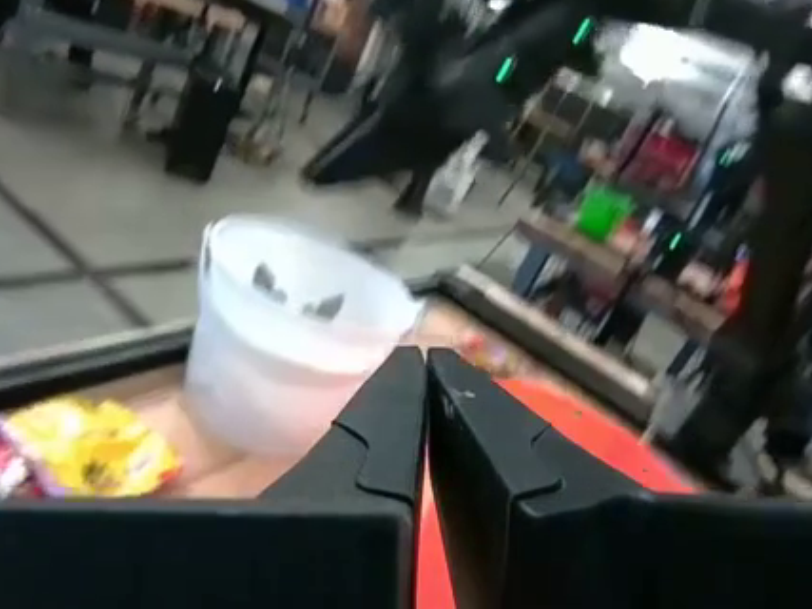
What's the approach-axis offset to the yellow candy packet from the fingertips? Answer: 18.0 cm
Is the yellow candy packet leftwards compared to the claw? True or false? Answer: true
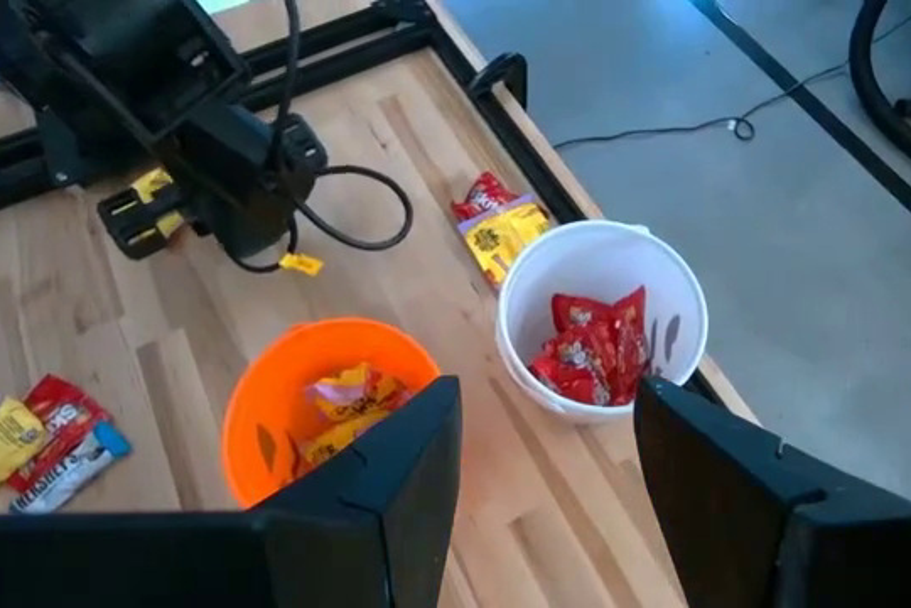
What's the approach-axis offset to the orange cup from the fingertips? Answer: 26.3 cm
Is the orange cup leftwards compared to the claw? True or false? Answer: true
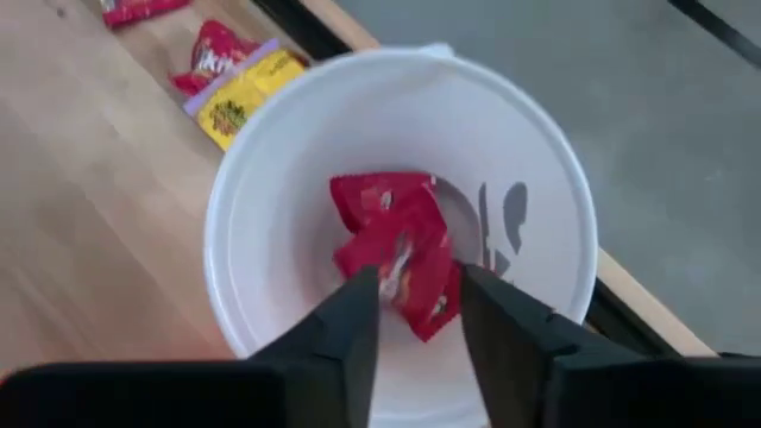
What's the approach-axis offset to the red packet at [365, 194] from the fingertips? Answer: 13.2 cm
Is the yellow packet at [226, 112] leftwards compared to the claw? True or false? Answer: true
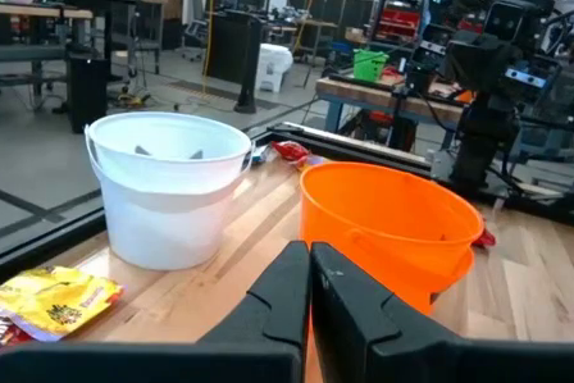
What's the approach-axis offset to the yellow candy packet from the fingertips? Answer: 16.7 cm
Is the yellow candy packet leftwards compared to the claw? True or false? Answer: true
